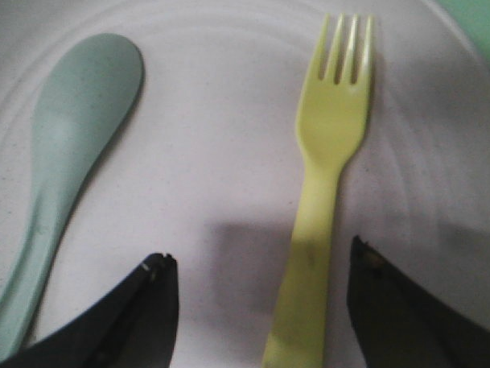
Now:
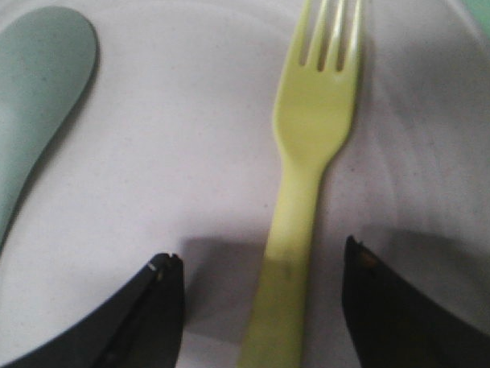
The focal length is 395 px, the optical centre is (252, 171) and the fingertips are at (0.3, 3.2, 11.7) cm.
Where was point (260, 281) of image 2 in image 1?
[286, 270]
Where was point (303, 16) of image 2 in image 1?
[321, 37]
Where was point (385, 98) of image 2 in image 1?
[394, 107]
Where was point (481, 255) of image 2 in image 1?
[485, 242]
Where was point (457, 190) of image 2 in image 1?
[461, 185]
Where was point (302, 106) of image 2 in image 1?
[322, 115]
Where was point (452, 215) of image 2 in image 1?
[457, 207]
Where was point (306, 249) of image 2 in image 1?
[327, 241]
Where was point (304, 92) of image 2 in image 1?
[323, 102]
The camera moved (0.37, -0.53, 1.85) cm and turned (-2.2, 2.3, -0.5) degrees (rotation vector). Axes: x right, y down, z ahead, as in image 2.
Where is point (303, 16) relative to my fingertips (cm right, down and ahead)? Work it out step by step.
Match in image 1: (321, 37)
Lens distortion: small
Without the rotation = (321, 37) rotated by (2.2, -2.3, 0.5) degrees = (307, 21)
Shift in y = 21 - 16 = 5 px, too small to triangulate
Depth by eye ≈ 13.1 cm
Right of the camera = (x - centre x) × depth / focal length = (303 - 252) × 13.1 / 395 = 1.7 cm
Down from the camera = (y - centre y) × depth / focal length = (16 - 171) × 13.1 / 395 = -5.1 cm
Offset = (right, down, depth) - fingertips = (1.7, -5.1, 13.1) - (0.3, 3.2, 11.7) = (1.4, -8.3, 1.4) cm
Would the fingertips close on that exact spot? no
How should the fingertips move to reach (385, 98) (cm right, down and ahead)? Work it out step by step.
Match in image 1: (394, 107)
Lens distortion: small
Without the rotation = (394, 107) rotated by (2.2, -2.3, 0.5) degrees = (378, 93)
Shift in x = 378 - 385 = -7 px, too small to triangulate
Depth by eye ≈ 13.0 cm
Right of the camera = (x - centre x) × depth / focal length = (385 - 252) × 13.0 / 395 = 4.4 cm
Down from the camera = (y - centre y) × depth / focal length = (98 - 171) × 13.0 / 395 = -2.4 cm
Offset = (right, down, depth) - fingertips = (4.4, -2.4, 13.0) - (0.3, 3.2, 11.7) = (4.1, -5.6, 1.3) cm
Would the fingertips close on that exact spot? no
